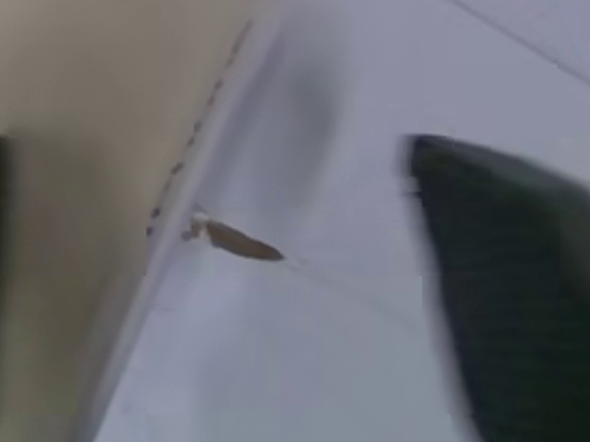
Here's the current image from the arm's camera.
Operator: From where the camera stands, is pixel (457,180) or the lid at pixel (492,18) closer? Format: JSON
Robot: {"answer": "pixel (457,180)"}
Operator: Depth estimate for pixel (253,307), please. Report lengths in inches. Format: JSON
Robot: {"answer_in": 4.3}
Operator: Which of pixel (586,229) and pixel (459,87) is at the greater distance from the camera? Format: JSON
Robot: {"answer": "pixel (459,87)"}
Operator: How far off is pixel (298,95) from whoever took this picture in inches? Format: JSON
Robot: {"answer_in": 4.4}
